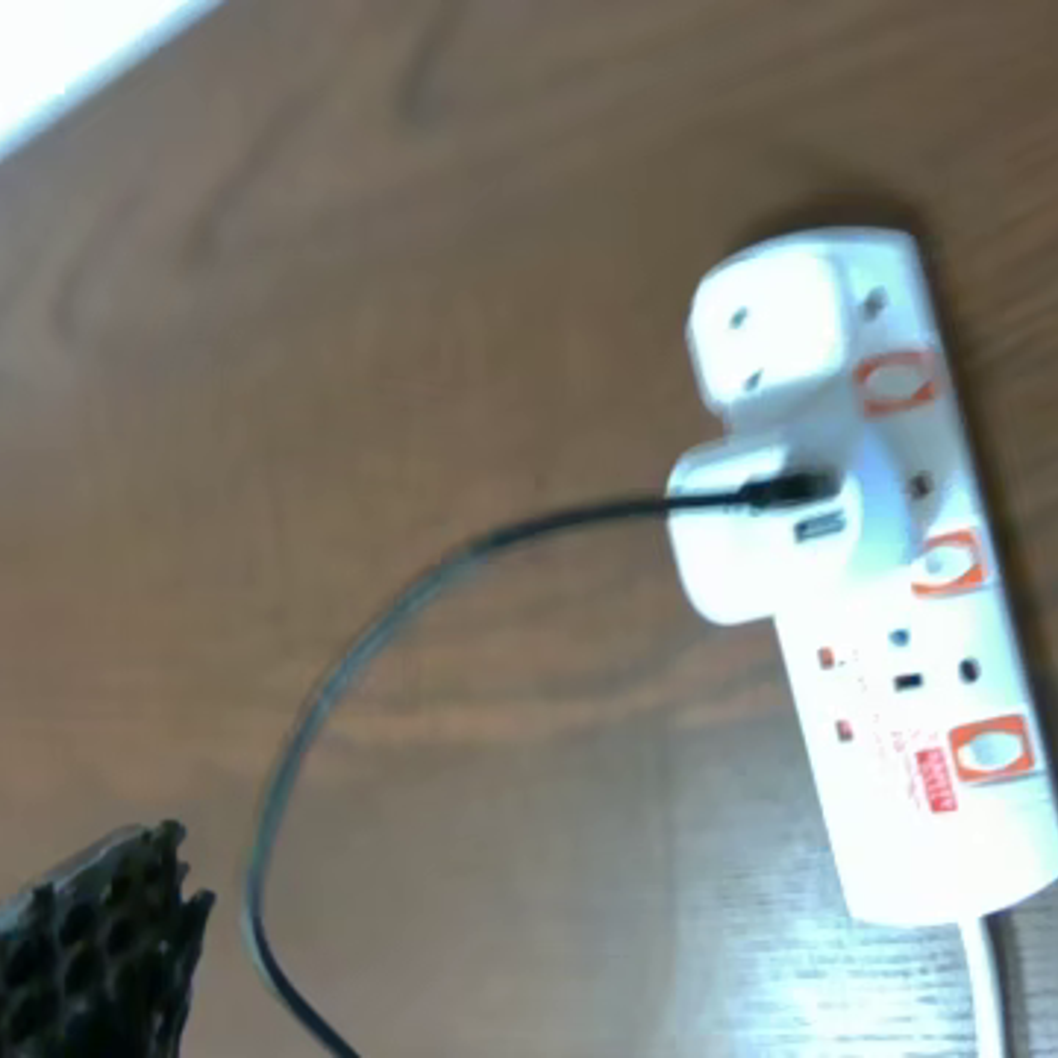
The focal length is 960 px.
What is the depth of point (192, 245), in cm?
44.2
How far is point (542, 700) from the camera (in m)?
0.368
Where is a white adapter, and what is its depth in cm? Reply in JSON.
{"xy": [868, 568], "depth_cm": 25.6}
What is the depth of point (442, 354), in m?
0.380
